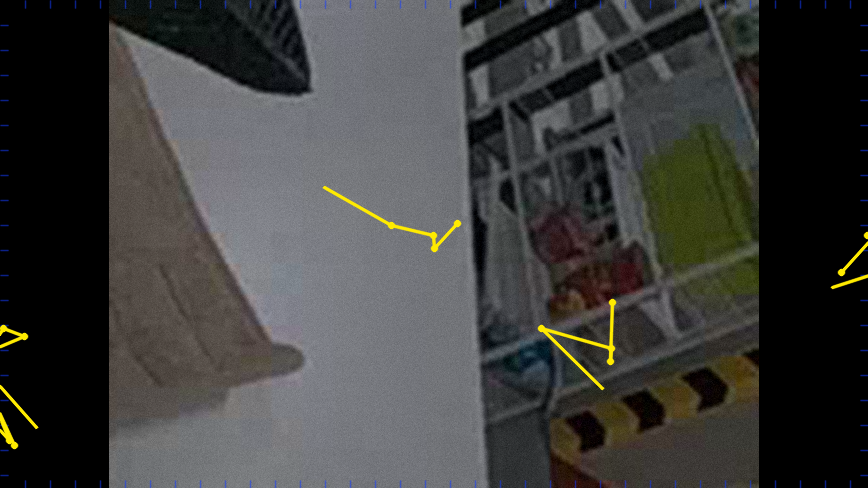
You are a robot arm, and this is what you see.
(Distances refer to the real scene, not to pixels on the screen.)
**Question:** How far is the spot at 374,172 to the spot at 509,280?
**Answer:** approx. 5.8ft

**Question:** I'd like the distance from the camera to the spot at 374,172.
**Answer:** approx. 1.8ft

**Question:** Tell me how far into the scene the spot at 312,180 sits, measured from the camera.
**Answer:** approx. 1.6ft

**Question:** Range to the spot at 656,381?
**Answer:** approx. 7.4ft

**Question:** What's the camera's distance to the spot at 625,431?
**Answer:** approx. 7.7ft

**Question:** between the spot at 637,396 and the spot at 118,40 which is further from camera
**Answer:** the spot at 637,396

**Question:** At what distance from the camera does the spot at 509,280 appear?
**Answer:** approx. 7.5ft

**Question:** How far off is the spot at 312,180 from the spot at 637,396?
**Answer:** approx. 6.5ft

